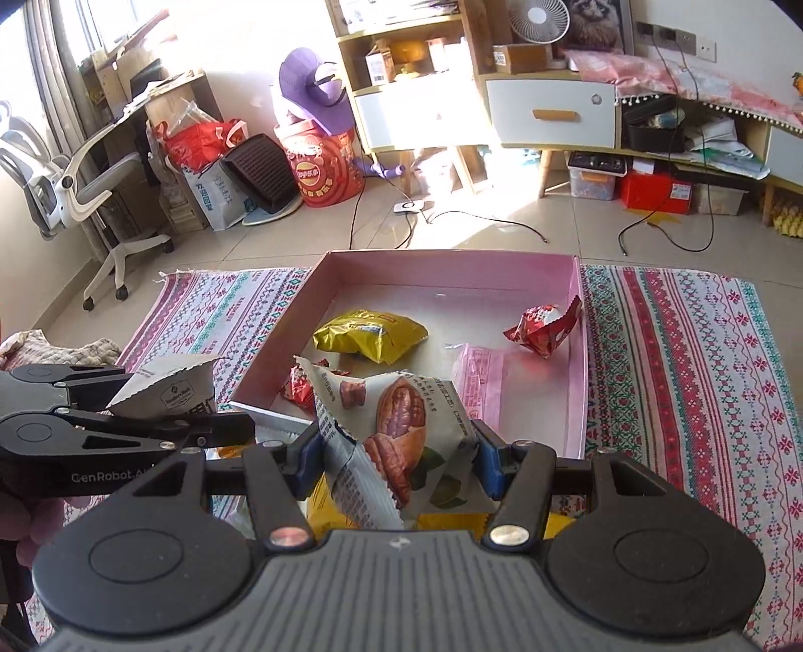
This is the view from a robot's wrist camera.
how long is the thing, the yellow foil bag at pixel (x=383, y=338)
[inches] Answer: I'd say 3 inches.
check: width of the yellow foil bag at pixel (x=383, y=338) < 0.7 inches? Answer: nope
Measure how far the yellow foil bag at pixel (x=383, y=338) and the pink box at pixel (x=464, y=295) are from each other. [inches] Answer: I get 4 inches.
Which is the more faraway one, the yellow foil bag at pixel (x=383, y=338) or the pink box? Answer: The pink box is deeper.
